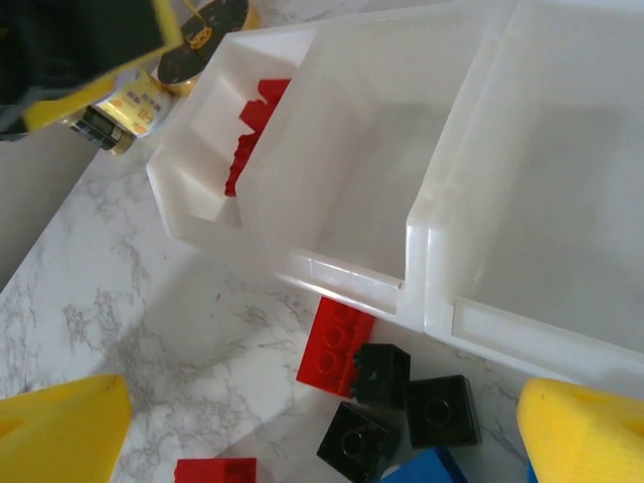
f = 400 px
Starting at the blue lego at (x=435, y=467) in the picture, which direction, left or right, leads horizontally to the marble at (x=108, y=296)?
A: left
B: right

A: left

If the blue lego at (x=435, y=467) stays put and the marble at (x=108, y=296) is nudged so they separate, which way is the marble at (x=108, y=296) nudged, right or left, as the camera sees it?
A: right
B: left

B: left

